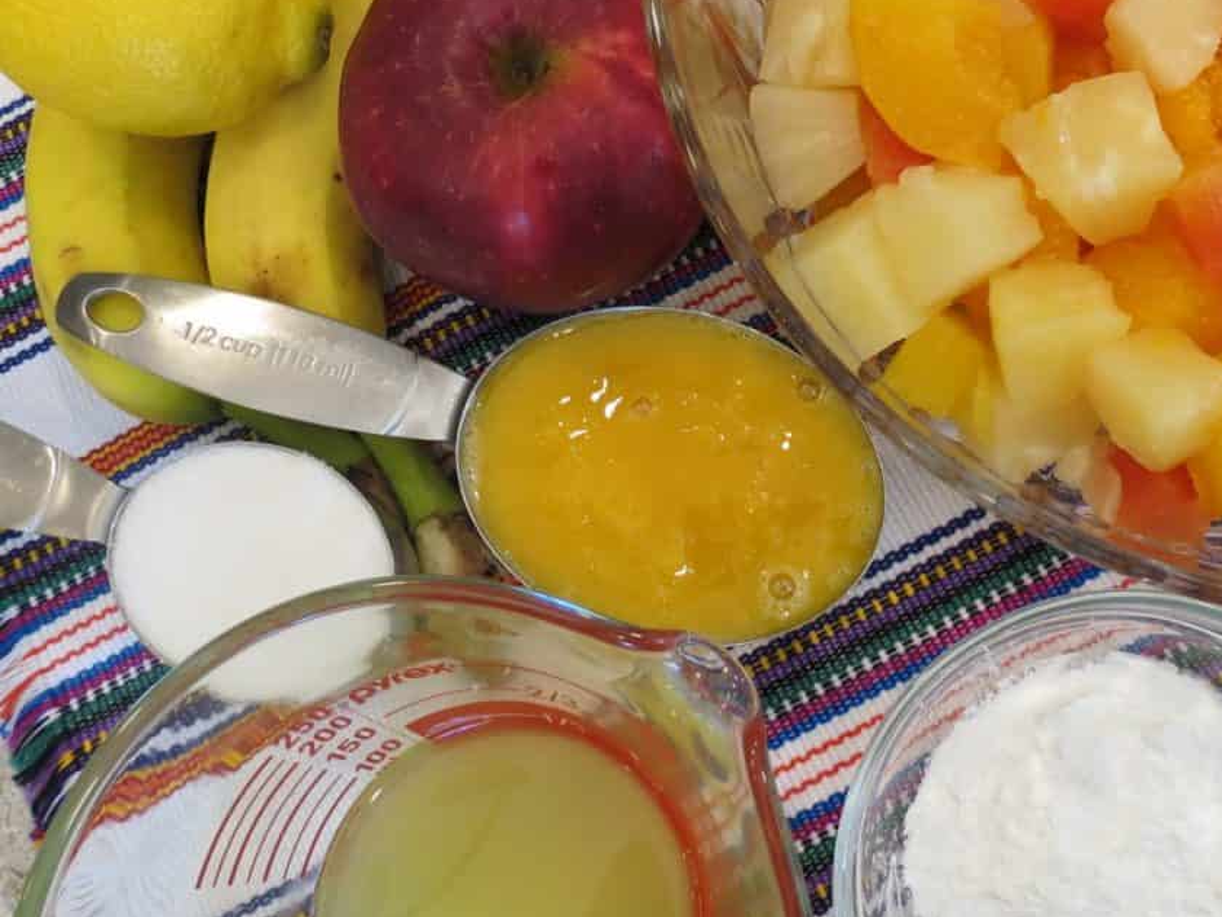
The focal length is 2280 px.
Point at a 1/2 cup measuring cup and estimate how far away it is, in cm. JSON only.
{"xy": [569, 441], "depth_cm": 47.5}
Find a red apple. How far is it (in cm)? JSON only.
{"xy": [514, 120], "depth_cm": 44.5}
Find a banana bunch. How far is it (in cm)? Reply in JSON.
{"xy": [294, 134], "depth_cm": 48.0}
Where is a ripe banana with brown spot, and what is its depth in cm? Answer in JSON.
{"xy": [296, 134], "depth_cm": 48.0}
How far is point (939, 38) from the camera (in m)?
0.404
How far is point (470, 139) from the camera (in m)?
0.445
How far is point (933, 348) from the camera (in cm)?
41.2
